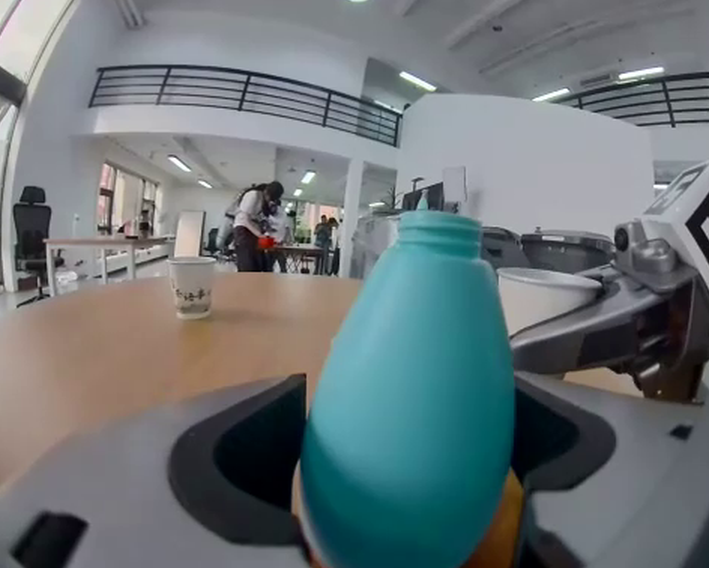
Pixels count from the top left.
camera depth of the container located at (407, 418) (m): 0.05
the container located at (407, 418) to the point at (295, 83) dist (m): 4.73
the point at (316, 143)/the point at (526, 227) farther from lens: point at (316, 143)
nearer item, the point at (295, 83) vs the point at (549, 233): point at (549, 233)
